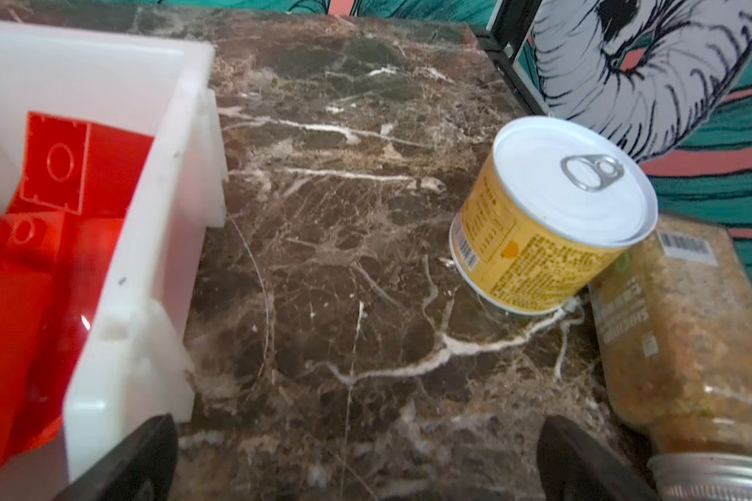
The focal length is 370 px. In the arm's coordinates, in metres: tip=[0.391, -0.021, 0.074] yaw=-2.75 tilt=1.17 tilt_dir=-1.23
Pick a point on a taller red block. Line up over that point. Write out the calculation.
Taller red block: at (83, 158)
Going straight down, the gripper lands at: (333, 476)
Gap right in the picture ≈ -0.095 m
Gap up in the picture ≈ 0.079 m
Picture right, in the arm's axes = (cos(yaw), sin(yaw)) = (cos(-2.75), sin(-2.75)) = (-0.924, -0.382)
Picture up, in the arm's axes = (-sin(yaw), cos(yaw)) = (0.382, -0.924)
Move = gap right · picture right + gap up · picture up = -0.095 · (-0.924, -0.382) + 0.079 · (0.382, -0.924) = (0.118, -0.037) m
New position = tip + move = (0.391, -0.021) + (0.118, -0.037) = (0.509, -0.058) m
Length of the move = √(0.118² + (-0.037)²) = 0.124 m
Lined up to begin with (within 0.02 m)? 0.124 ≥ 0.02, so no
